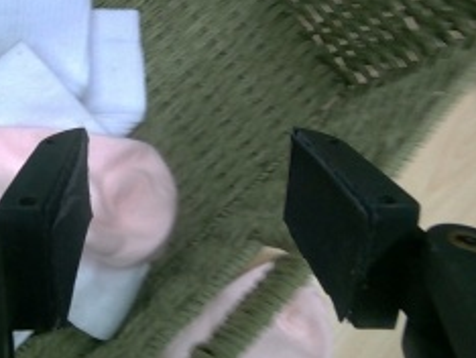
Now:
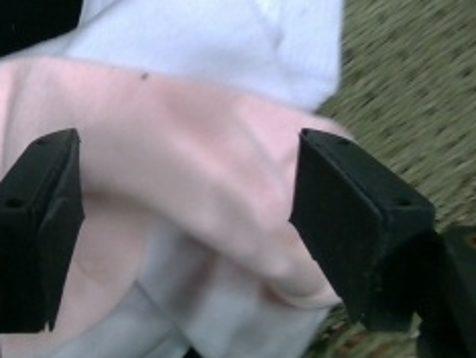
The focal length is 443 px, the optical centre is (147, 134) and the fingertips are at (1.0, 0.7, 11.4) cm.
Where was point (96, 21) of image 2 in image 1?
out of view
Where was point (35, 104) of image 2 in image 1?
out of view
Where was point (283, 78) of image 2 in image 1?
[90, 116]
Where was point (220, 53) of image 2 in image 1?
[36, 107]
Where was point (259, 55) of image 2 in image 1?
[65, 105]
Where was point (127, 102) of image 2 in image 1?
out of view
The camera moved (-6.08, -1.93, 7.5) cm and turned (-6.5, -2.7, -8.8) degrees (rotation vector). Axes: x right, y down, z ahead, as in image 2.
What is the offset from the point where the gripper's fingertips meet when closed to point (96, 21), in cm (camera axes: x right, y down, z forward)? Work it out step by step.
Same point in image 1: out of view, so can't triangulate
Estimated depth ~ 13.0 cm
Right of the camera = (x - centre x) * depth / focal length = (96 - 147) * 13.0 / 443 = -1.5 cm
Down from the camera = (y - centre y) * depth / focal length = (21 - 134) * 13.0 / 443 = -3.3 cm
From the fingertips = (right, down, depth) - fingertips = (-1.5, -3.3, 13.0) - (1.0, 0.7, 11.4) = (-2.5, -4.0, 1.6) cm
Between the fingers? no
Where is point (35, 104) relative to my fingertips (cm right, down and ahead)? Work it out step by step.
Same point in image 1: out of view, so can't triangulate
Estimated depth ~ 12.3 cm
Right of the camera = (x - centre x) * depth / focal length = (35 - 147) * 12.3 / 443 = -3.1 cm
Down from the camera = (y - centre y) * depth / focal length = (104 - 134) * 12.3 / 443 = -0.8 cm
From the fingertips = (right, down, depth) - fingertips = (-3.1, -0.8, 12.3) - (1.0, 0.7, 11.4) = (-4.1, -1.5, 0.9) cm
Between the fingers? maybe
